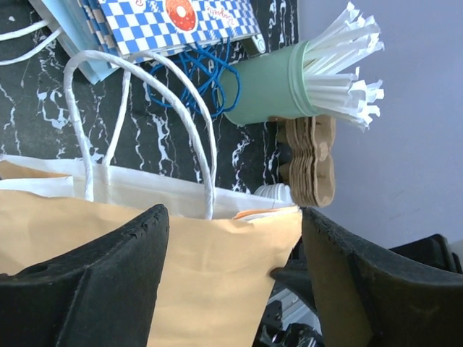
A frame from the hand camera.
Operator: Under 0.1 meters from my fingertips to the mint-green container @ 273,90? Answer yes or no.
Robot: No
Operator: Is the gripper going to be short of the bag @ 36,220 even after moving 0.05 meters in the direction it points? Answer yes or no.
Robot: No
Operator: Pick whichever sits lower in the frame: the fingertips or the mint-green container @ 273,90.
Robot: The fingertips
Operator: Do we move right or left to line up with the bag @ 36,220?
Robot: left
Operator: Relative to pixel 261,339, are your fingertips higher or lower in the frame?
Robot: Higher
